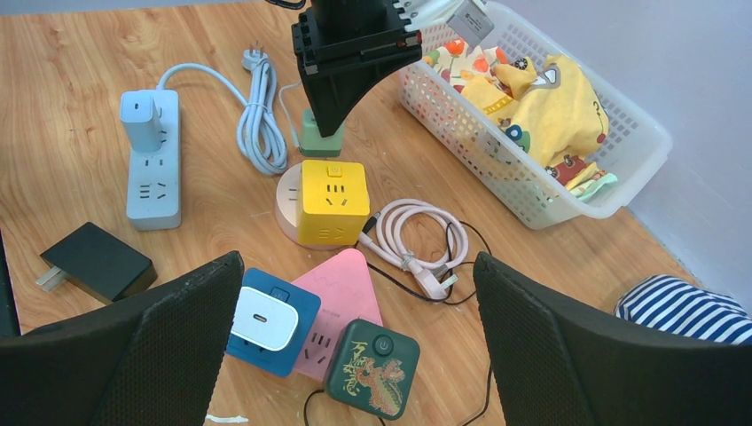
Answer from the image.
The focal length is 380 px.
**Would a robot that believes the yellow plastic cube socket is further right than the plug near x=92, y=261 in this view be mistaken?**
no

**Once the image is turned upside down by a half-turn rotation, is the plug on the left or right of the yellow plastic cube socket?**
right

**Suppose a leash fixed at the camera lets a toy go as far as the white charger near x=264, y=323 at most. Could the toy get to the yellow plastic cube socket?**
no

**First claim: the white charger is nearer the camera than the yellow plastic cube socket. Second claim: the yellow plastic cube socket is nearer the camera than the white charger. Which is false, the second claim or the first claim?**
the second claim

**From the camera's view, to sweep the white charger away from the gripper, do you sweep to the left?**
yes

